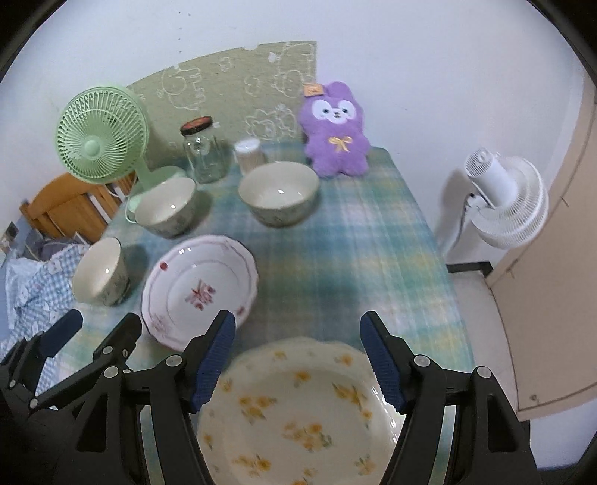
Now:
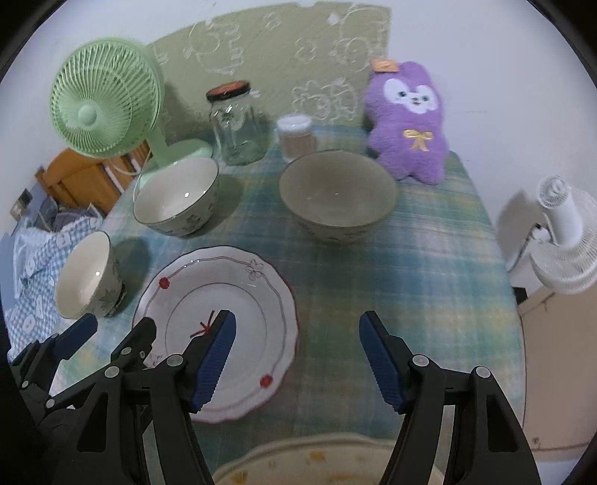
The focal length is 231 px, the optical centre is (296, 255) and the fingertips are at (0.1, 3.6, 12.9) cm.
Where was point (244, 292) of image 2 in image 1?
[221, 263]
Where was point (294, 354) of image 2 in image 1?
[257, 291]
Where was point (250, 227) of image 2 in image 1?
[221, 224]
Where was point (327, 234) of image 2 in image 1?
[272, 215]
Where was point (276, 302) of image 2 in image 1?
[242, 264]
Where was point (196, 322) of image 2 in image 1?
[188, 290]
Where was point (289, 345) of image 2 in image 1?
[253, 285]
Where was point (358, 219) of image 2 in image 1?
[294, 202]
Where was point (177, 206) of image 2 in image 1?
[168, 213]
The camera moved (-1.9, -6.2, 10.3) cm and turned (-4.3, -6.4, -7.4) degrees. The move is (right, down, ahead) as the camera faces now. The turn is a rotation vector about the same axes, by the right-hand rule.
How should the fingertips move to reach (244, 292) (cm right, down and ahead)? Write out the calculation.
Same point in image 1: (221, 263)
Lens distortion: small
Corrected for the turn = (221, 263) rotated by (4.3, 6.4, 7.4) degrees = (249, 238)
Parallax in y = 238 - 292 = -54 px
Pixels from centre = 238 - 255 = -17 px
Depth = (focal length * move down - pixels from centre * move ahead) / parallax = (231 * (-6.2) - (-17) * 10.3) / (-54) = (-1432.2 - (-175.1)) / (-54) = -1257.1 / (-54) = 23.3 cm
Right of the camera: about -5.4 cm
Down from the camera: about 3.8 cm
Offset = (right, down, depth) - fingertips = (-5.4, 3.8, 23.3) - (0.1, 3.6, 12.9) = (-5.5, 0.2, 10.4) cm
Would closing now pinch that exact spot? no
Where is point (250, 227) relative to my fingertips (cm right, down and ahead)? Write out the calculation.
Same point in image 1: (221, 224)
Lens distortion: too large to triangulate
Estimated depth: about 29.0 cm
Right of the camera: about -6.0 cm
Down from the camera: about -3.5 cm
Offset = (right, down, depth) - fingertips = (-6.0, -3.5, 29.0) - (0.1, 3.6, 12.9) = (-6.1, -7.1, 16.1) cm
Would closing now pinch that exact spot? no
